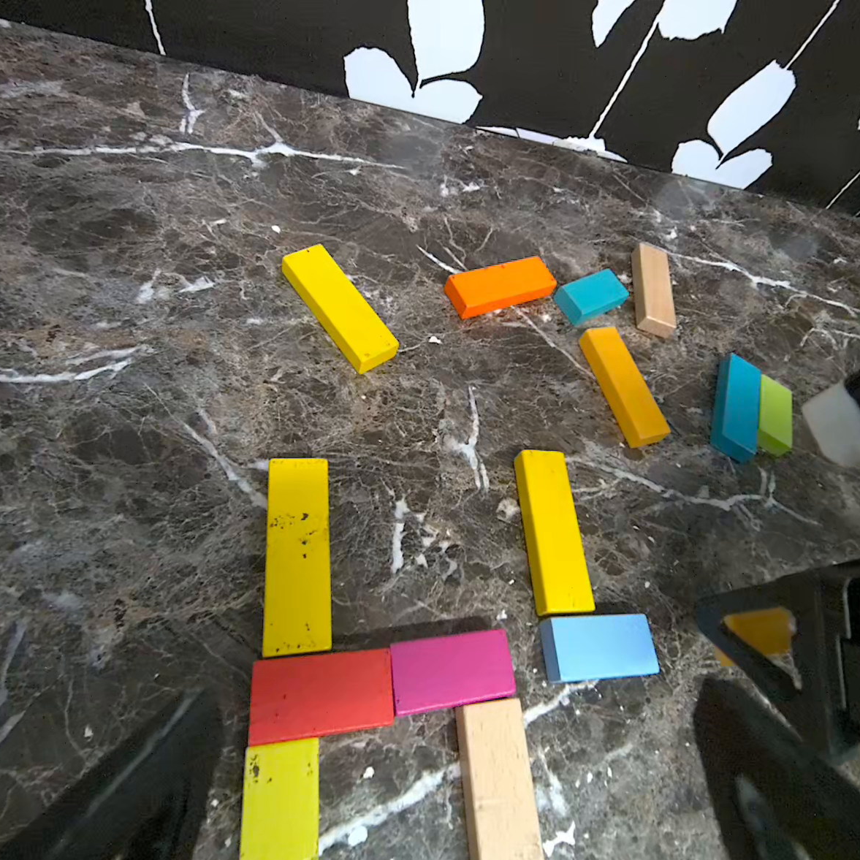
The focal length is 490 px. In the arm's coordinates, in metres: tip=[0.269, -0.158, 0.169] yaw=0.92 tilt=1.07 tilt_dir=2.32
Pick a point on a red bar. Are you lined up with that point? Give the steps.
Red bar: pixel (321, 695)
Going straight down, the gripper lands at: (350, 736)
Error right in the picture ≈ -0.015 m
Error up in the picture ≈ 0.014 m
Picture right, in the arm's axes = (cos(yaw), sin(yaw)) = (cos(0.92), sin(0.92)) = (0.606, 0.796)
Picture up, in the arm's axes = (-sin(yaw), cos(yaw)) = (-0.796, 0.606)
Move = error right × picture right + error up × picture up = -0.015 × (0.606, 0.796) + 0.014 × (-0.796, 0.606) = (-0.020, -0.003) m
Target = tip + move = (0.269, -0.158) + (-0.020, -0.003) = (0.249, -0.161) m
Length of the move = √((-0.020)² + (-0.003)²) = 0.02022 m
Lined up (within 0.02 m)? 0.02022 ≥ 0.02, so no
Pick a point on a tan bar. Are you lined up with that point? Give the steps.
Tan bar: pixel (499, 788)
Going straight down, the gripper lands at: (350, 736)
Error right in the picture ≈ 0.067 m
Error up in the picture ≈ -0.018 m
Picture right, in the arm's axes = (cos(yaw), sin(yaw)) = (cos(0.92), sin(0.92)) = (0.606, 0.796)
Picture up, in the arm's axes = (-sin(yaw), cos(yaw)) = (-0.796, 0.606)
Move = error right × picture right + error up × picture up = 0.067 × (0.606, 0.796) + (-0.018) × (-0.796, 0.606) = (0.055, 0.042) m
Target = tip + move = (0.269, -0.158) + (0.055, 0.042) = (0.324, -0.116) m
Length of the move = √(0.055² + 0.042²) = 0.069 m
Lined up (within 0.02 m)? 0.069 ≥ 0.02, so no
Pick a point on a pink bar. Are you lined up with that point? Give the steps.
Pink bar: pixel (451, 673)
Going straight down, the gripper lands at: (350, 736)
Error right in the picture ≈ 0.044 m
Error up in the picture ≈ 0.025 m
Picture right, in the arm's axes = (cos(yaw), sin(yaw)) = (cos(0.92), sin(0.92)) = (0.606, 0.796)
Picture up, in the arm's axes = (-sin(yaw), cos(yaw)) = (-0.796, 0.606)
Move = error right × picture right + error up × picture up = 0.044 × (0.606, 0.796) + 0.025 × (-0.796, 0.606) = (0.007, 0.050) m
Target = tip + move = (0.269, -0.158) + (0.007, 0.050) = (0.276, -0.108) m
Length of the move = √(0.007² + 0.050²) = 0.050 m
Lined up (within 0.02 m)? 0.050 ≥ 0.02, so no
